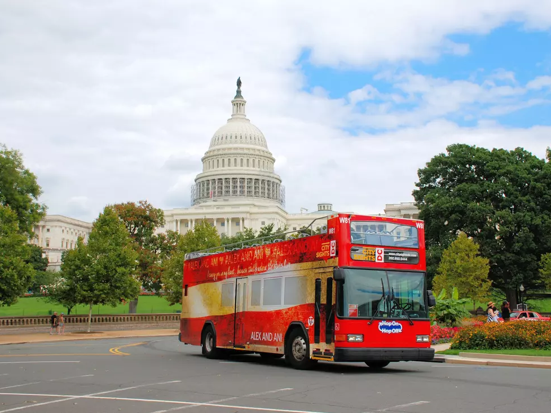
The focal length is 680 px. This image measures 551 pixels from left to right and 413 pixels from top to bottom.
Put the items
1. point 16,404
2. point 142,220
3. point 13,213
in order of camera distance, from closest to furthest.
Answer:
point 16,404, point 13,213, point 142,220

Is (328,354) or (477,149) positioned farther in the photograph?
(477,149)

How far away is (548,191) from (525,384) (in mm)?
44402

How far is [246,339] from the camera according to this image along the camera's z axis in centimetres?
2090

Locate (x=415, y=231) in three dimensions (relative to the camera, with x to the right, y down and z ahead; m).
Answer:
(3.70, 0.67, 18.02)

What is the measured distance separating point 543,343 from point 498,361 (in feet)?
7.72

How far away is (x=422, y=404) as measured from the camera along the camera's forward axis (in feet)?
37.3

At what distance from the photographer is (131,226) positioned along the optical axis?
71.2m

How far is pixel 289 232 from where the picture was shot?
1929 cm

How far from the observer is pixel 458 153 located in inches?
2304

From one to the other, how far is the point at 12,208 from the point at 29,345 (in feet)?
91.0

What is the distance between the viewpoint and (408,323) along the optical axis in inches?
673

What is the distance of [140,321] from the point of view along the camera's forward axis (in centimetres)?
5530

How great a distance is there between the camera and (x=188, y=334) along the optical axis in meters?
25.5

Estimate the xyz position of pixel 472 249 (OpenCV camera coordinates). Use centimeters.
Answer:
(1447, 319, 5024)

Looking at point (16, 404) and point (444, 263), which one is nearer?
point (16, 404)

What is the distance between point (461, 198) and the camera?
185ft

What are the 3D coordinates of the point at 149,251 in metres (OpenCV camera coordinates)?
(-12.51, 4.49, 68.21)

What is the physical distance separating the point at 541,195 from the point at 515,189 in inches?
82.4

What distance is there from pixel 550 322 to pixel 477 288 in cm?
2844

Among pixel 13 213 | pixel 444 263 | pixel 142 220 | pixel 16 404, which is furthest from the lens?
pixel 142 220

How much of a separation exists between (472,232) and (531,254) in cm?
489

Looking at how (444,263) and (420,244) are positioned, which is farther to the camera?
(444,263)
